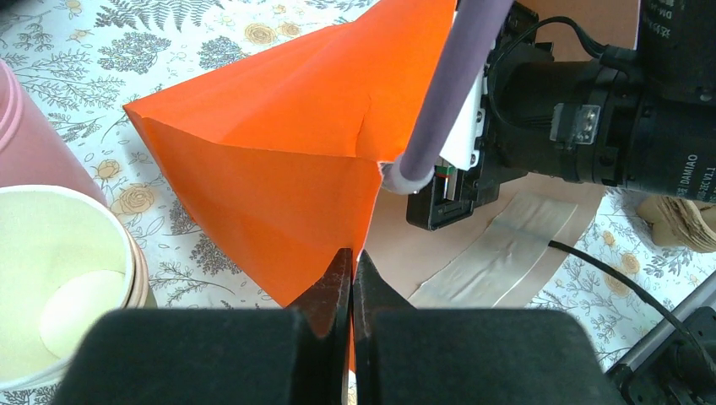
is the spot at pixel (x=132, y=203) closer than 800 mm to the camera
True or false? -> True
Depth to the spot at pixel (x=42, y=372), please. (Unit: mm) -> Around 140 mm.
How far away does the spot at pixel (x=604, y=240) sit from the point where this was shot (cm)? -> Roughly 46 cm.
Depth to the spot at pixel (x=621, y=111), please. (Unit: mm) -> Close to 147 mm.
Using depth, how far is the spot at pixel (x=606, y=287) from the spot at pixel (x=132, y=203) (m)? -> Just about 0.52 m.
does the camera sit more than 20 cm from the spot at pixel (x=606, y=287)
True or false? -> True
